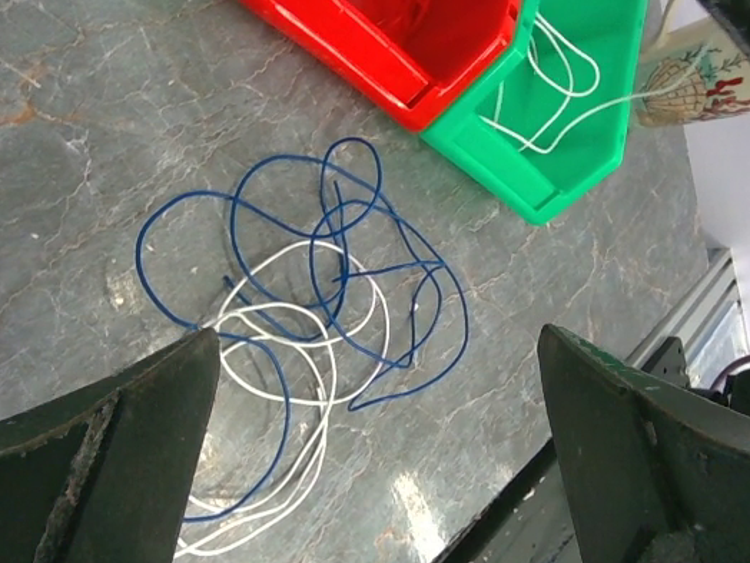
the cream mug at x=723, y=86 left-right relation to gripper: Right
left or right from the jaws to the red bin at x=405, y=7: Right
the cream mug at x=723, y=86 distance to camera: 43.9 centimeters
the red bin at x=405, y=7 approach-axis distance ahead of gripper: 25.6 centimeters
